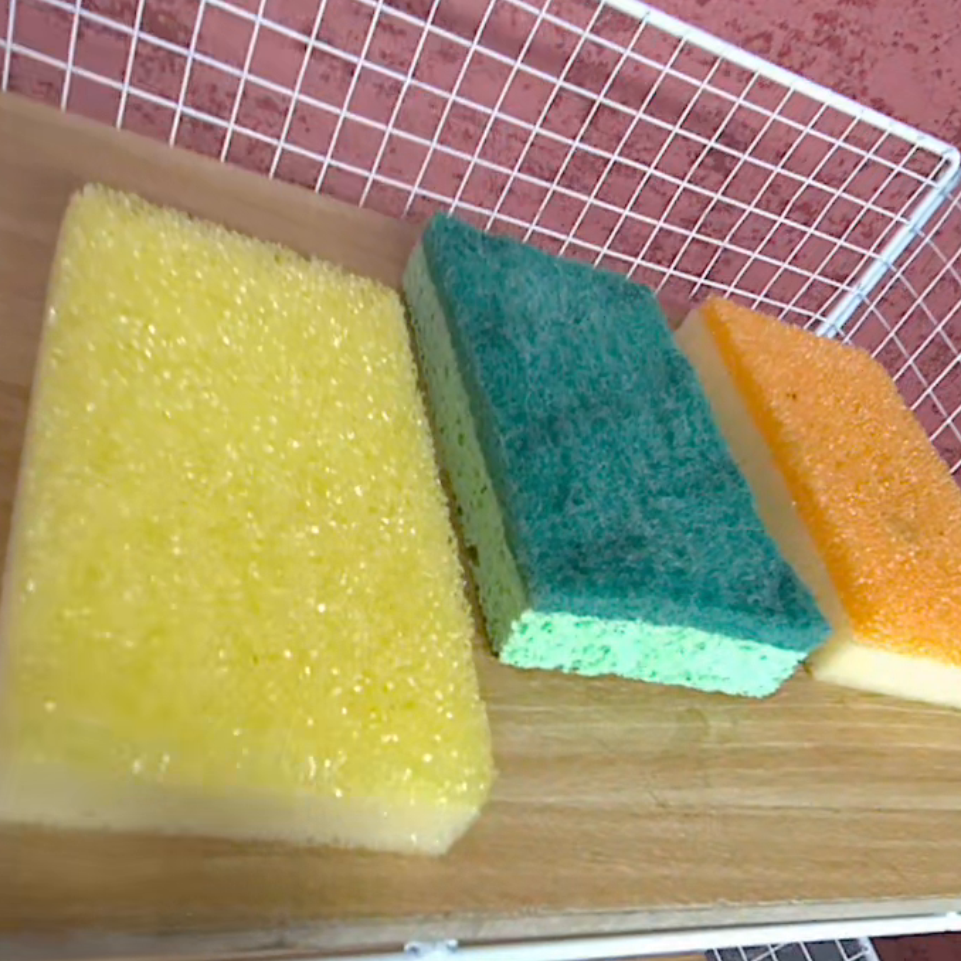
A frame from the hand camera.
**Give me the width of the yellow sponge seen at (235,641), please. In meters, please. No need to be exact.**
about 0.07 m

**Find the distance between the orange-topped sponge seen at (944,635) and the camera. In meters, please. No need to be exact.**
about 0.22 m

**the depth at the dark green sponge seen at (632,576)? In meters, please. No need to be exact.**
about 0.18 m

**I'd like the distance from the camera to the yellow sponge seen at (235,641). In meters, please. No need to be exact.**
about 0.13 m

